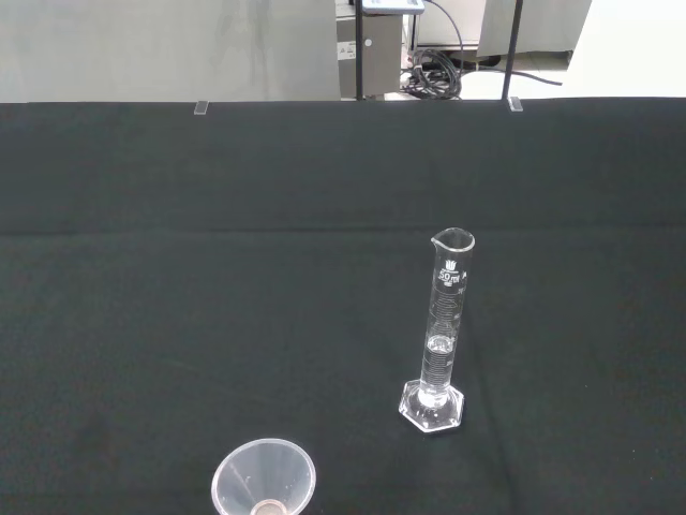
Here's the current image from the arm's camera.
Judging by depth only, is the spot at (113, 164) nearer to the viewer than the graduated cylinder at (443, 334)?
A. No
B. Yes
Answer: A
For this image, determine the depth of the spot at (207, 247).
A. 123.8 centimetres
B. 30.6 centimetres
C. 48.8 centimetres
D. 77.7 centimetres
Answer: D
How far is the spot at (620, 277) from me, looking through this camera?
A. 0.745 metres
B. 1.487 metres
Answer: A
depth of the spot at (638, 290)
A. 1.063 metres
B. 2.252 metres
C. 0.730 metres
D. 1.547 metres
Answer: C
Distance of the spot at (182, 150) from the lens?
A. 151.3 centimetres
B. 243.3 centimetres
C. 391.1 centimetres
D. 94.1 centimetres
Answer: D
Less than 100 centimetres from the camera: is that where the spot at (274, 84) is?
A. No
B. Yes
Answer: A
